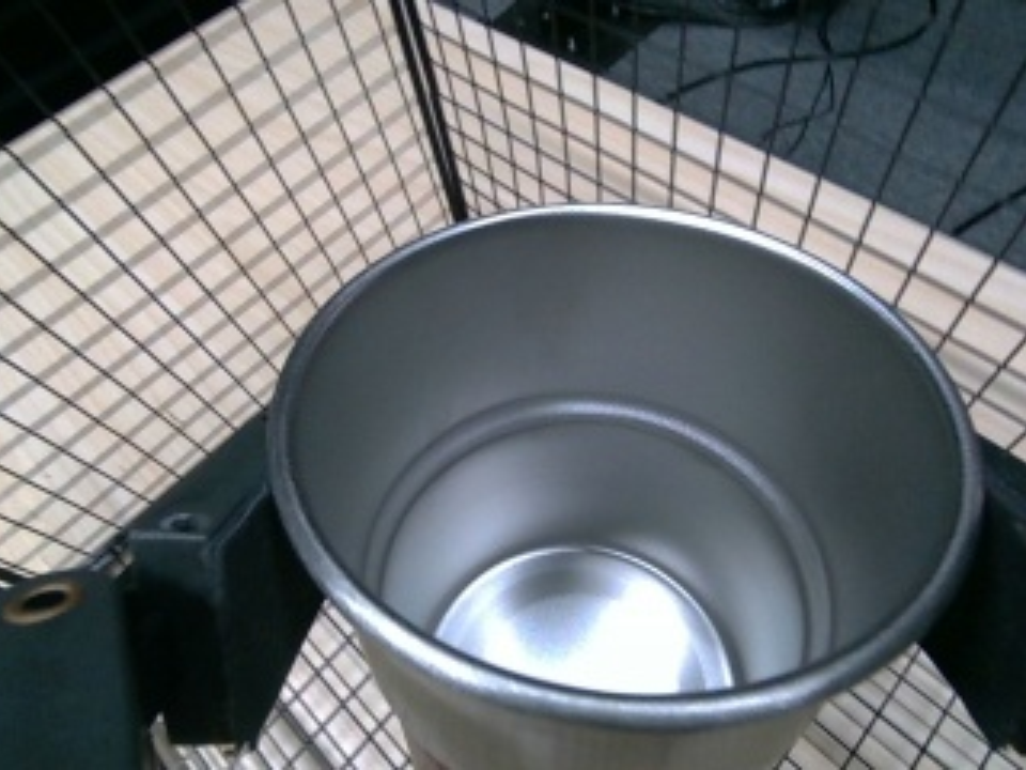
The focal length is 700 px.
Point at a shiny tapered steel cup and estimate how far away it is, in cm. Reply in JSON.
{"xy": [626, 473], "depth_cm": 13.4}
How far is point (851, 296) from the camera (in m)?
0.090
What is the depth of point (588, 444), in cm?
13.2
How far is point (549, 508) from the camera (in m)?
0.139
